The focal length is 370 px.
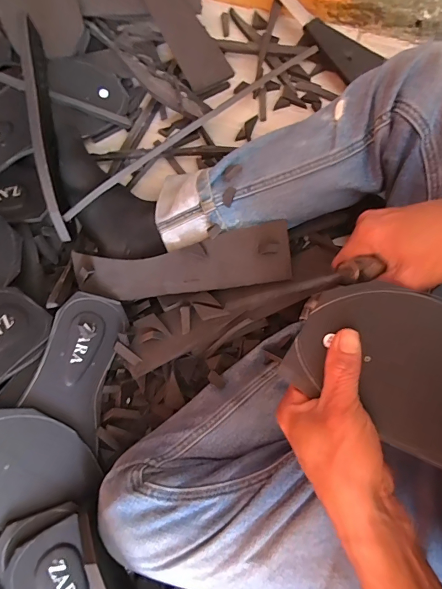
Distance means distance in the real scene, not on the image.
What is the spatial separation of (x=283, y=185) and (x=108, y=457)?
360 mm

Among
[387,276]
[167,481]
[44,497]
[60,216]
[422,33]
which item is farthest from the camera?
[422,33]

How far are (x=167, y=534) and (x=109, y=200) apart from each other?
0.357 meters

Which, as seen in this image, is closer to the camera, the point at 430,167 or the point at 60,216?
the point at 430,167

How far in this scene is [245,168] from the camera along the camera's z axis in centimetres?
43.3

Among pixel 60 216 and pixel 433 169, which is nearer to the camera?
pixel 433 169

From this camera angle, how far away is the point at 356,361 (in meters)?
0.249

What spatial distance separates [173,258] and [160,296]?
49 mm

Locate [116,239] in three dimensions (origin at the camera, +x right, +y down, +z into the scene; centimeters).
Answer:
(-12.6, -6.7, 44.3)

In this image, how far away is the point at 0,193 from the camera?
444 millimetres

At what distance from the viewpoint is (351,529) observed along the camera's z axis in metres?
0.224

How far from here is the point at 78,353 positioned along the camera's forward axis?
40.5 centimetres

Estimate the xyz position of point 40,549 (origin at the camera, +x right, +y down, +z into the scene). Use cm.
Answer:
(-16.5, 23.3, 33.4)

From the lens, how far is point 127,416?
41.9cm

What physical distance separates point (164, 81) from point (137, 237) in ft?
0.777

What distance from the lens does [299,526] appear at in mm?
321

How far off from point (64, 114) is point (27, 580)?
53.5cm

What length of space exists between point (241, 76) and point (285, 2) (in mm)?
121

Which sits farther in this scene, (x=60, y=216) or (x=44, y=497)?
(x=60, y=216)

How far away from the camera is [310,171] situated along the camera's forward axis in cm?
40.1

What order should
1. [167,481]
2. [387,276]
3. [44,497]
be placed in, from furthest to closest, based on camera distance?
1. [44,497]
2. [167,481]
3. [387,276]

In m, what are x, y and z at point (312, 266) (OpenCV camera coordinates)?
(0.112, -0.035, 0.447)

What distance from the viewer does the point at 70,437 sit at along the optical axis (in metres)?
0.385
